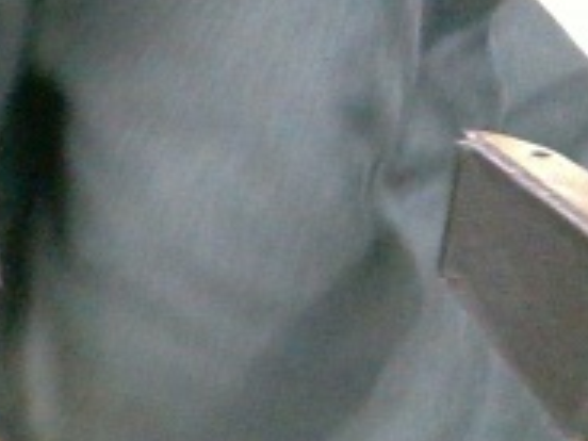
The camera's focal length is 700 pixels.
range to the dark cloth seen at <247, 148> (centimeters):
12
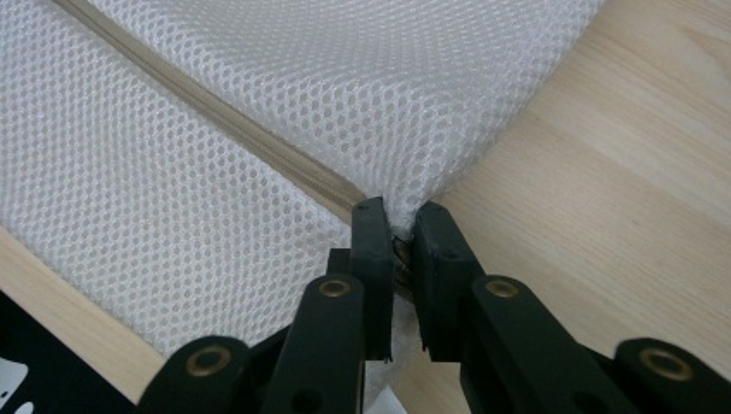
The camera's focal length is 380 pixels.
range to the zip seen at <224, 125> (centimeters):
15
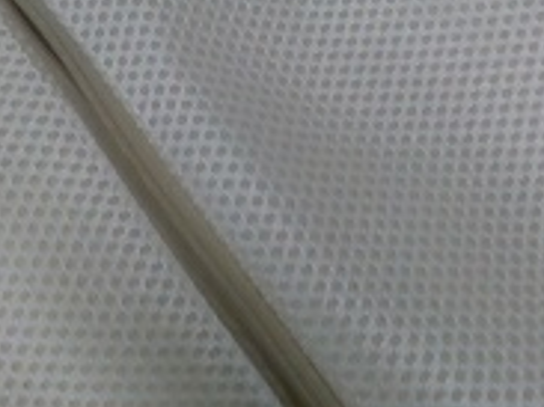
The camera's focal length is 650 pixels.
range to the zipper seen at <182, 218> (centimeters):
17
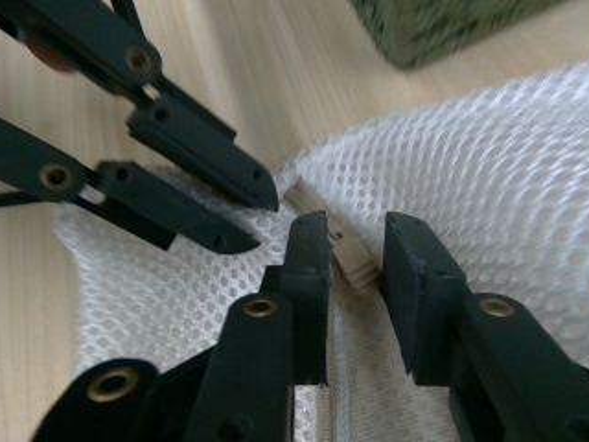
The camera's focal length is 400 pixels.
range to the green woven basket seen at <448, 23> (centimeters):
12
